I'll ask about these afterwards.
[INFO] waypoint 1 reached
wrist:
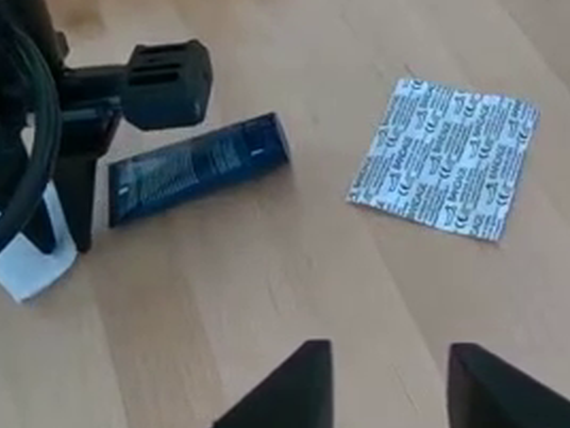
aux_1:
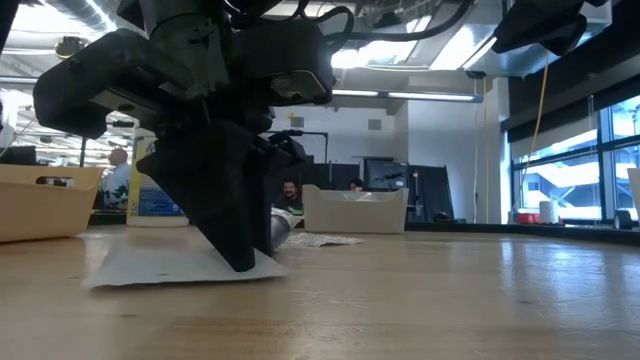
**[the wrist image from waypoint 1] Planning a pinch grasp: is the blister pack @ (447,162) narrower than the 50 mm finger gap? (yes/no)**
no

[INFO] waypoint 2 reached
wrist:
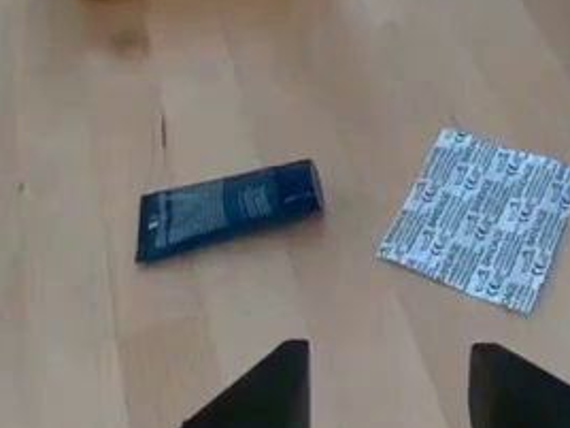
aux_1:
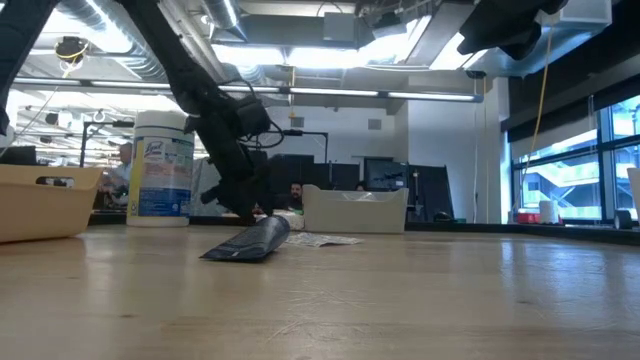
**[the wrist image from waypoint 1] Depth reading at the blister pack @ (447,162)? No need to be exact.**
Maybe 371 mm.

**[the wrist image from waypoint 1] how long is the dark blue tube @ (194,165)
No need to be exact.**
It measures roughly 101 mm.

